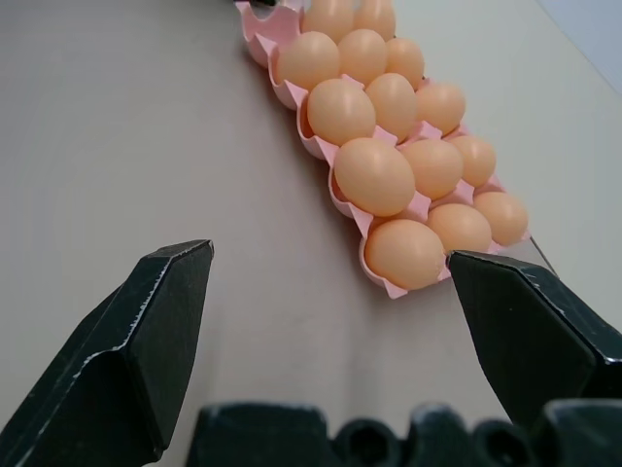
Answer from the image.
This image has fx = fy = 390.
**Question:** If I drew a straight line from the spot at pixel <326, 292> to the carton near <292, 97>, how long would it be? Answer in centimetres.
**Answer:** approx 11.8 centimetres

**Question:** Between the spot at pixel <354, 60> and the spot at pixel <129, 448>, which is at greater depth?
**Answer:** That's the spot at pixel <354, 60>.

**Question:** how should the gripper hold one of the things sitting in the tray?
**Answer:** gently, without squeezing hard

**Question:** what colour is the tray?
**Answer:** the tray is light pink.

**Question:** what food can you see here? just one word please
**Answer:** eggs

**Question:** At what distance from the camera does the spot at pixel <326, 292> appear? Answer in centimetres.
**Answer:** It's about 20.4 centimetres away.

